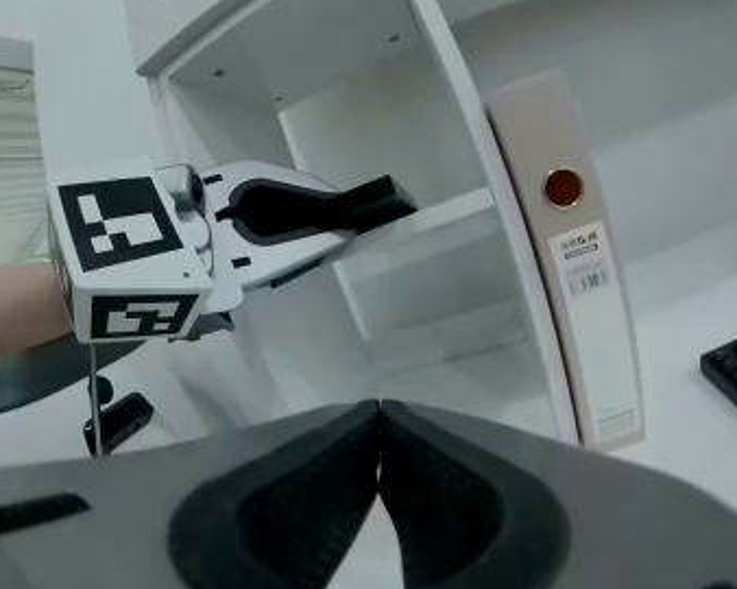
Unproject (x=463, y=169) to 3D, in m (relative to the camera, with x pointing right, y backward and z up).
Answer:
(0.158, -0.504, 0.205)

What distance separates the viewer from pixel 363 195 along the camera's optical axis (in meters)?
0.230

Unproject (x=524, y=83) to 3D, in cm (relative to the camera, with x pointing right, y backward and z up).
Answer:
(10.9, -18.5, 14.3)

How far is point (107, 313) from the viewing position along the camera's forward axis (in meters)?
0.138

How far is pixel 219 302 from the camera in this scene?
188 mm

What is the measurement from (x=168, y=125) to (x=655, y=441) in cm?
56.4

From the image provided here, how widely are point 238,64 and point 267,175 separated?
0.194m

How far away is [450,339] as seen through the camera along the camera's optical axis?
53.3 cm

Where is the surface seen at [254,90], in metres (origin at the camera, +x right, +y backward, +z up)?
(-0.156, -0.373, 0.266)

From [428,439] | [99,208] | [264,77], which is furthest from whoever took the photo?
[264,77]

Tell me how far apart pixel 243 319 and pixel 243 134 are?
241 mm

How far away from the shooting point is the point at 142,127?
2.398 ft

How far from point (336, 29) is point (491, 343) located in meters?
0.488

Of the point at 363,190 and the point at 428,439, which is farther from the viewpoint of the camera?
the point at 363,190

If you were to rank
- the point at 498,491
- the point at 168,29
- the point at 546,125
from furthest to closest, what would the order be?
the point at 168,29
the point at 546,125
the point at 498,491

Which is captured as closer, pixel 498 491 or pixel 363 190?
pixel 498 491

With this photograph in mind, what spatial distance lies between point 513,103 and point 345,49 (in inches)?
10.72

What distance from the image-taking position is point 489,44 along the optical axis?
0.421 metres

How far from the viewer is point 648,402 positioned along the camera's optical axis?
0.906ft

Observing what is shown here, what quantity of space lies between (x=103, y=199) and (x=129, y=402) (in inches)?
25.14

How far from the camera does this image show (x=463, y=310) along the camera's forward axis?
58.5cm

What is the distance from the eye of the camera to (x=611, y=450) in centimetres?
25.3

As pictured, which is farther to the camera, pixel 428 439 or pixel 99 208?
pixel 99 208
